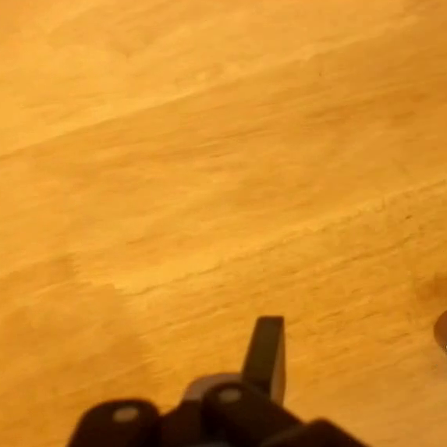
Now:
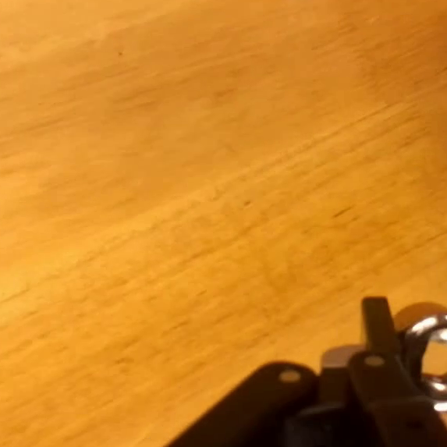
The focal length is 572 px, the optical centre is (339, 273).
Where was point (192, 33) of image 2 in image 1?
[385, 58]
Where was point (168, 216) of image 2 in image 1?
[338, 221]
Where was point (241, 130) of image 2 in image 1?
[414, 151]
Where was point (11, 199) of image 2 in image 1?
[217, 192]
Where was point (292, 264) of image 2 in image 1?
[439, 277]
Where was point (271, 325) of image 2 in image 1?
[410, 328]
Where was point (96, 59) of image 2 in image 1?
[299, 77]
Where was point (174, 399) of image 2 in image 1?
[319, 374]
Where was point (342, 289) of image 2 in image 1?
out of view
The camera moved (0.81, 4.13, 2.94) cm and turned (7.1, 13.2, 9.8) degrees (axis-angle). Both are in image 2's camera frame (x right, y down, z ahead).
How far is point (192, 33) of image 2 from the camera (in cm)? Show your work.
Same point in image 1: (385, 58)
Lens distortion: small
Without the rotation = (385, 58) rotated by (-7.1, -13.2, -9.8) degrees = (223, 140)
Disparity in y = 140 - 33 = 107 px
Pixels from centre = 140 - 273 = -133 px
Depth = (focal length × move down - pixels from centre × move ahead) / disparity = (572 × 4.13 - (-133) × 2.94) / 107 = (2362.36 - (-391.02)) / 107 = 2753.38 / 107 = 25.7 cm
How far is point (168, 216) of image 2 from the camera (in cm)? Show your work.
Same point in image 1: (338, 221)
Lens distortion: small
Without the rotation = (338, 221) rotated by (-7.1, -13.2, -9.8) degrees = (201, 304)
Disparity in y = 304 - 216 = 88 px
Pixels from centre = 304 - 273 = 31 px
Depth = (focal length × move down - pixels from centre × move ahead) / disparity = (572 × 4.13 - 31 × 2.94) / 88 = (2362.36 - 91.14) / 88 = 2271.22 / 88 = 25.8 cm
